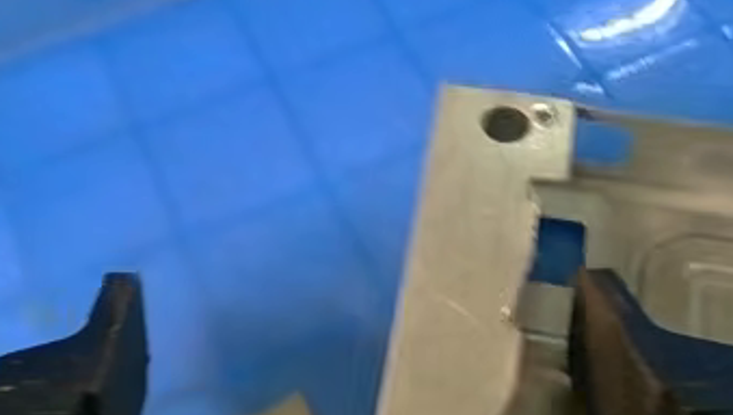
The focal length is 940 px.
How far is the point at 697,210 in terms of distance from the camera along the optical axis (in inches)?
7.96

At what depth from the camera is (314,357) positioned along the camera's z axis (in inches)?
7.87

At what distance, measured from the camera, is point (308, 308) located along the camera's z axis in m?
0.207

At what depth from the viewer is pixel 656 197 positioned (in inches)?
7.95

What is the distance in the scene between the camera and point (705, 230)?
20.1 centimetres

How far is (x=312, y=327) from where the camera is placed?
204 millimetres
